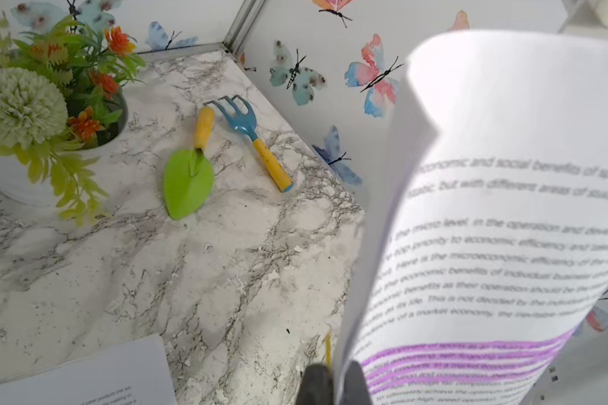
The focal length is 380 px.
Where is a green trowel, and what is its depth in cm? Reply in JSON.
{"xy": [189, 169], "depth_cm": 54.4}
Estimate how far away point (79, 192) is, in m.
0.34
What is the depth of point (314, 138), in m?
0.89
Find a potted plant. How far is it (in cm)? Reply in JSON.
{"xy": [47, 94], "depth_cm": 31.2}
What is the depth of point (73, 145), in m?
0.34
